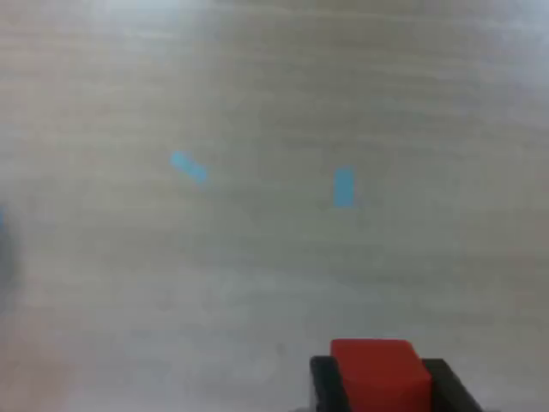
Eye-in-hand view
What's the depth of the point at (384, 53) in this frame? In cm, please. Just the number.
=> 28.2
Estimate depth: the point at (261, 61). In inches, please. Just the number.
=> 11.2
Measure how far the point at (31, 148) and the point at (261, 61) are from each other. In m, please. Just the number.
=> 0.141
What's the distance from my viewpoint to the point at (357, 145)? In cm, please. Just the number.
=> 29.9
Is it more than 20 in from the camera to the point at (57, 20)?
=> no
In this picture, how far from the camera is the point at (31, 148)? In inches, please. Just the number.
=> 12.0
